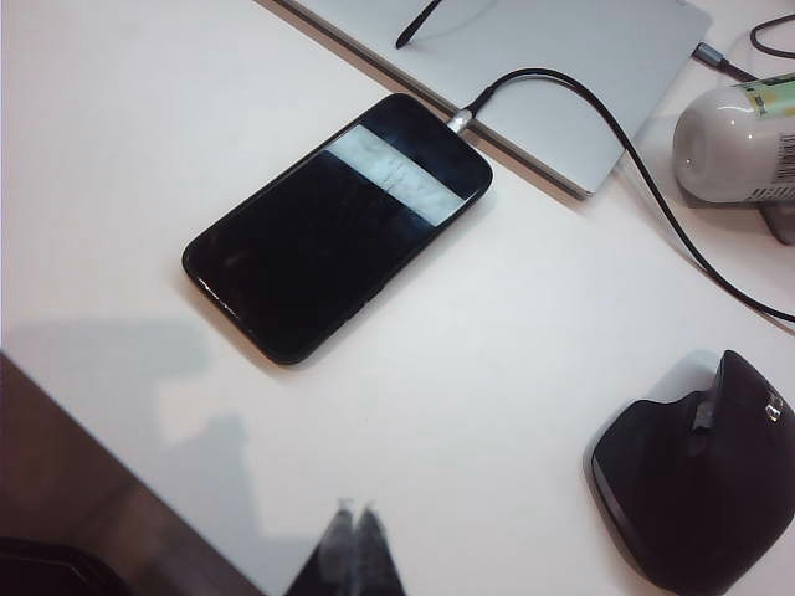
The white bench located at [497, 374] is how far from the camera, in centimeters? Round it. 29
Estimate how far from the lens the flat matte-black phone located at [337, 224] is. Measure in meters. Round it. 0.30
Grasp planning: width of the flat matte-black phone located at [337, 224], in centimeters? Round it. 8
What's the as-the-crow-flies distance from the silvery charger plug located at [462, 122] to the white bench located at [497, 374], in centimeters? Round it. 15
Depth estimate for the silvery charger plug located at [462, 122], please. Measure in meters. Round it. 0.33
